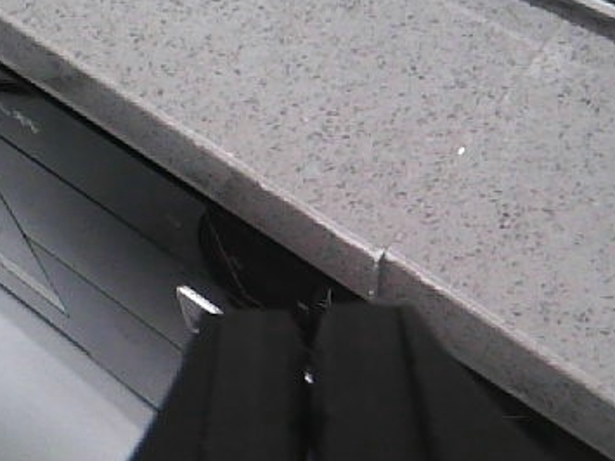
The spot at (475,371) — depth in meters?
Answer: 0.358
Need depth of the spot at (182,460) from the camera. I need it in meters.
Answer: 0.082
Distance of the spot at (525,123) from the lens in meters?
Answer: 0.361
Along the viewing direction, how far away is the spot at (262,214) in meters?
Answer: 0.365
